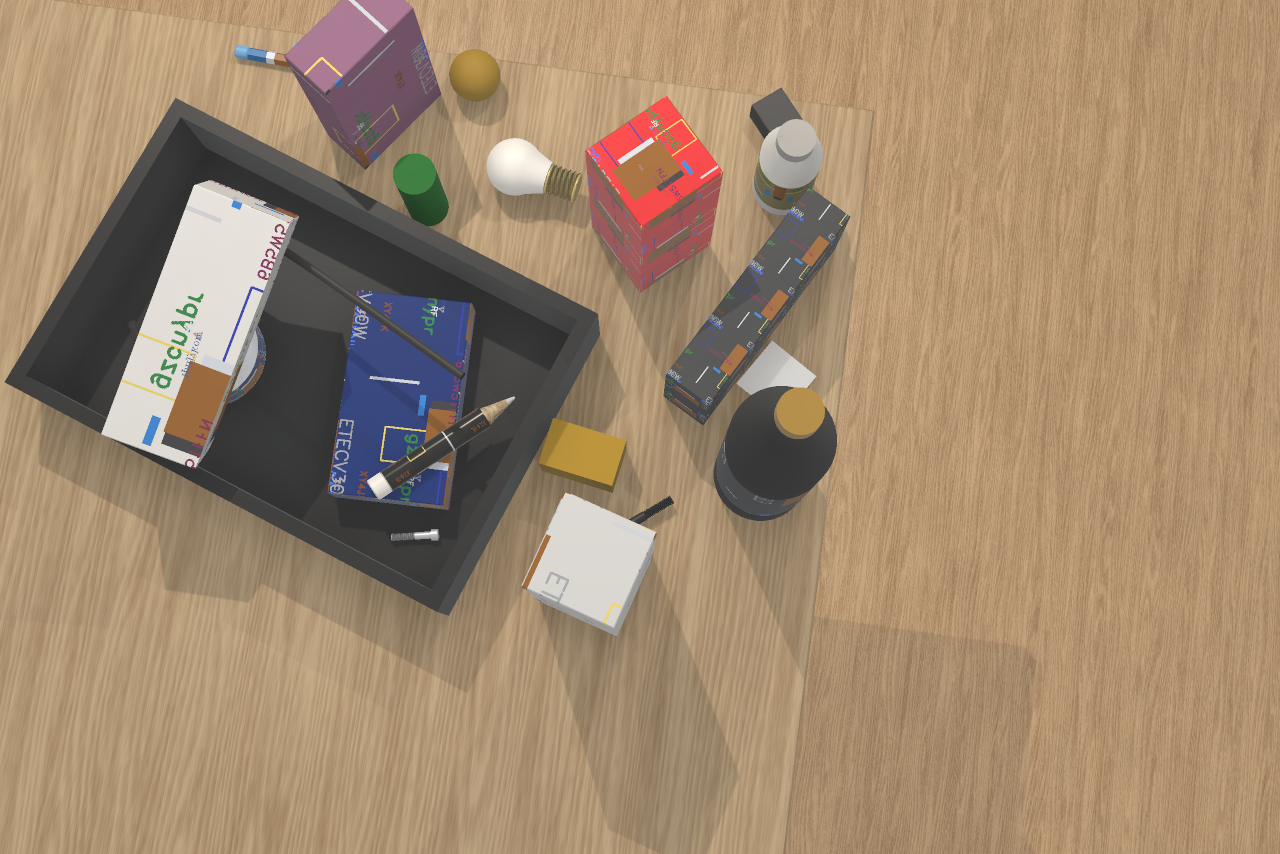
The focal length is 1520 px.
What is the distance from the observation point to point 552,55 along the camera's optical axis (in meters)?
2.189

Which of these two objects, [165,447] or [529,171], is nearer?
[165,447]

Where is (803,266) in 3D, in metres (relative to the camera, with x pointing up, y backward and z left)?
(0.124, -1.169, -0.126)

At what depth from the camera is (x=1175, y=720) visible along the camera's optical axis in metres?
2.042

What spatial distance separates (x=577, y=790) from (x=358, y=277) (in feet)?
1.490

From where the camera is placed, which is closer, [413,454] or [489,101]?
[413,454]

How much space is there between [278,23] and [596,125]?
3.548 feet

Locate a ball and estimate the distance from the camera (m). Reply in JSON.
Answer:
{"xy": [474, 75], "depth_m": 1.249}

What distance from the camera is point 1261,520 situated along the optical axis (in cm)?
208.6

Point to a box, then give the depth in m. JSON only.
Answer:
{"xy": [400, 396], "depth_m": 1.211}

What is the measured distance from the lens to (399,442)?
120.5 cm

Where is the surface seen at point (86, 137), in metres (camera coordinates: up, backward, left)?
(0.244, -1.281, 0.467)

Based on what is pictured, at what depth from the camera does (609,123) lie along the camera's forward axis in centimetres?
128.6

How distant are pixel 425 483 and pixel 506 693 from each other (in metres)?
0.179

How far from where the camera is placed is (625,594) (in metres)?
1.019

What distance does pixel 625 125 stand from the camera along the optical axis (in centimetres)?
108.9

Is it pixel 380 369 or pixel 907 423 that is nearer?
pixel 380 369

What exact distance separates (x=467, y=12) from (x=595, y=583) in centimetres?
139.1

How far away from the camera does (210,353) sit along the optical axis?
110.1 cm
